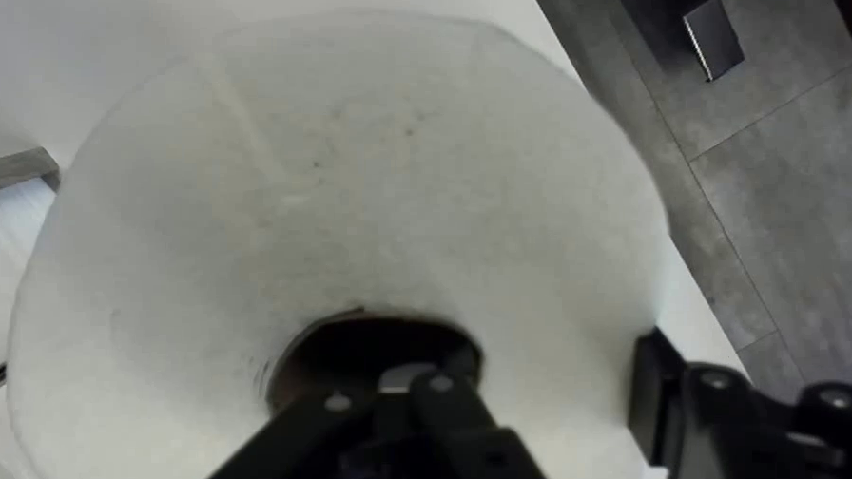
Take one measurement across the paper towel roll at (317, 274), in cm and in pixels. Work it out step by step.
Physical size ≈ 13.3 cm
Edges: (17, 307), (666, 237)
Size in the image = √((666 − 17)² + (307 − 237)²) = 653 px
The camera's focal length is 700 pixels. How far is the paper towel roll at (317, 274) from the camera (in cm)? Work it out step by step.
Depth = focal length × physical size ÷ size in the image = 700 × 13.3 ÷ 653 = 14.3 cm
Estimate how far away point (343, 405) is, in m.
0.118
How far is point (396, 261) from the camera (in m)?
0.142
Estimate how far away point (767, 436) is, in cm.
10.3
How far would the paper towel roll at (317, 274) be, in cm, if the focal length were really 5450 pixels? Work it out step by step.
Depth = focal length × physical size ÷ size in the image = 5450 × 13.3 ÷ 653 = 111.0 cm
